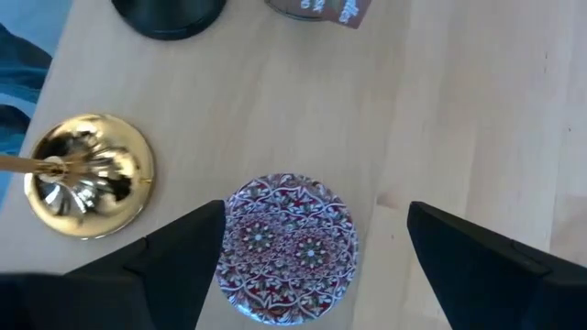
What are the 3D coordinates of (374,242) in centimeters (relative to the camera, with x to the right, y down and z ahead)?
(8.5, 8.2, 30.7)

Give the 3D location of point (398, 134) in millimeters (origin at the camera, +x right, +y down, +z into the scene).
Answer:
(114, -32, 320)

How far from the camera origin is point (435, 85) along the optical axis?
0.327 metres

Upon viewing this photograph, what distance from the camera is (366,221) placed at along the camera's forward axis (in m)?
0.309

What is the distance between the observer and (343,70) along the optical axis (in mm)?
326

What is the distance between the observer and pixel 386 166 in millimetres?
316

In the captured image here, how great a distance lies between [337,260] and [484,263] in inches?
2.41

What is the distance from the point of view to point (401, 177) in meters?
0.315

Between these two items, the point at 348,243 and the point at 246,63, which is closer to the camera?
the point at 348,243

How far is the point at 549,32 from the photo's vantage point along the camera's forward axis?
1.108ft

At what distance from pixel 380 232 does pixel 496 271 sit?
249 millimetres

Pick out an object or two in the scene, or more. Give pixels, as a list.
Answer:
- gold holder (87, 174)

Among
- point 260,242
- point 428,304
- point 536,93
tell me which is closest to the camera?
point 260,242

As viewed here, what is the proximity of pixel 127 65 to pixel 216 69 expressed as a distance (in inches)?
3.76

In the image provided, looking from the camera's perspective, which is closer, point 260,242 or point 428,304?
point 260,242

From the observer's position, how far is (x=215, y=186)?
1.013 ft

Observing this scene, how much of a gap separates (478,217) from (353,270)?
25.6 centimetres

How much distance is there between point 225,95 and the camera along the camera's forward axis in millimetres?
320
